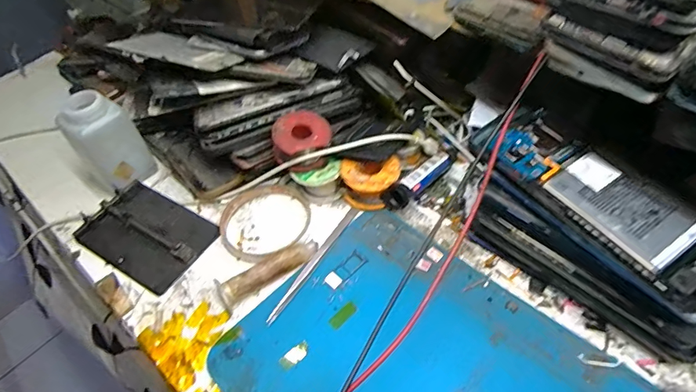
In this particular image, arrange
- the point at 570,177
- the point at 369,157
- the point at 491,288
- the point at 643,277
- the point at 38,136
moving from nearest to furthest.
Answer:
the point at 643,277
the point at 570,177
the point at 491,288
the point at 369,157
the point at 38,136

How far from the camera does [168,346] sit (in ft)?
1.129

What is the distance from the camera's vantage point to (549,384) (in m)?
0.299

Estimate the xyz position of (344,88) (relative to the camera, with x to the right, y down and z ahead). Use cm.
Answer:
(-0.4, -10.8, 44.6)

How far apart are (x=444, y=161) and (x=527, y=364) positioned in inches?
7.46

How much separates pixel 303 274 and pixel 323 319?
0.042 m

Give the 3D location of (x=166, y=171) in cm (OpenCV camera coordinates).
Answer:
(-19.6, -2.7, 48.2)

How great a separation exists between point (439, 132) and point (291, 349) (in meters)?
0.272

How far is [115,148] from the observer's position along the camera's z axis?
1.430 ft

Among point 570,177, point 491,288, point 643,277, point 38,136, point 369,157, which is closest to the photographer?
point 643,277

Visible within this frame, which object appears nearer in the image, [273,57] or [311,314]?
[311,314]

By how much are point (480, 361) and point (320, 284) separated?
0.441 feet

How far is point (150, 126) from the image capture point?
48.7 centimetres

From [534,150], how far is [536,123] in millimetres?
30

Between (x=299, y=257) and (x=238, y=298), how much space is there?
5.8cm

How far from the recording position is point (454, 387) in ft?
1.000

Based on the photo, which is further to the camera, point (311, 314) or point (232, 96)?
point (232, 96)

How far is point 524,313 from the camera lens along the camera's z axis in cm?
33.2

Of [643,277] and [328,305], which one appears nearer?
[643,277]

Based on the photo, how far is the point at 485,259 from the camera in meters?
0.369

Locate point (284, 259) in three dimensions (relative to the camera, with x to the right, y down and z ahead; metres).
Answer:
(-0.053, 0.053, 0.366)

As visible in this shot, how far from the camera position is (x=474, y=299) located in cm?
34.4

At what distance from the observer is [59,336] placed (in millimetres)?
1395
